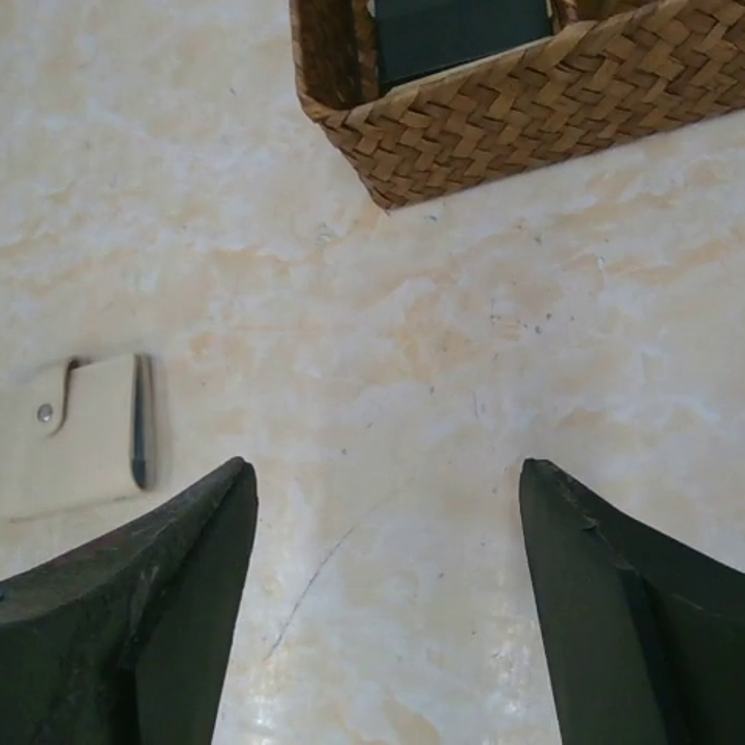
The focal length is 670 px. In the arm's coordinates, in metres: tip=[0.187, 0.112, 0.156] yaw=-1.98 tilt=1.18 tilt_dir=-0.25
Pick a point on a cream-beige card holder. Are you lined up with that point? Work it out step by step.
Cream-beige card holder: at (67, 449)
Where the gripper would land if lowered vertically: (523, 517)
Error right in the image ~ -0.233 m
Error up in the image ~ 0.039 m
Image right, in the arm's axes = (cos(yaw), sin(yaw)) = (cos(-1.98), sin(-1.98)) = (-0.398, -0.917)
Image up, in the arm's axes = (-sin(yaw), cos(yaw)) = (0.917, -0.398)
Move = error right * image right + error up * image up = -0.233 * (-0.398, -0.917) + 0.039 * (0.917, -0.398) = (0.128, 0.198) m
New position = tip + move = (0.187, 0.112) + (0.128, 0.198) = (0.315, 0.310) m
Length of the move = sqrt(0.128**2 + 0.198**2) = 0.236 m
Lined up (within 0.02 m)? 0.236 >= 0.02, so no
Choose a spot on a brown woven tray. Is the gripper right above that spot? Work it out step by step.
Brown woven tray: at (680, 61)
Where the gripper would land if lowered vertically: (523, 517)
Error right in the image ~ 0.079 m
Error up in the image ~ 0.162 m
Image right, in the arm's axes = (cos(yaw), sin(yaw)) = (cos(-1.98), sin(-1.98)) = (-0.398, -0.917)
Image up, in the arm's axes = (-sin(yaw), cos(yaw)) = (0.917, -0.398)
Move = error right * image right + error up * image up = 0.079 * (-0.398, -0.917) + 0.162 * (0.917, -0.398) = (0.117, -0.137) m
New position = tip + move = (0.187, 0.112) + (0.117, -0.137) = (0.304, -0.025) m
Length of the move = sqrt(0.117**2 + (-0.137)**2) = 0.180 m
Lined up (within 0.02 m)? 0.180 >= 0.02, so no
